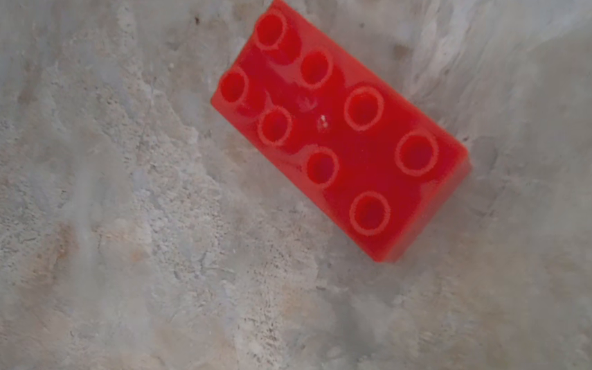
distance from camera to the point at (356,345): 12.7 cm.
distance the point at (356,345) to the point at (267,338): 2.8 cm.
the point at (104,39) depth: 17.9 cm.
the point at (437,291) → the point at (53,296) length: 14.1 cm.
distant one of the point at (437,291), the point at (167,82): The point at (167,82).
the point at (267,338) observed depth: 13.8 cm.
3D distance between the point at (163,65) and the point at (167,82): 0.6 cm.
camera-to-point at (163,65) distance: 16.7 cm.
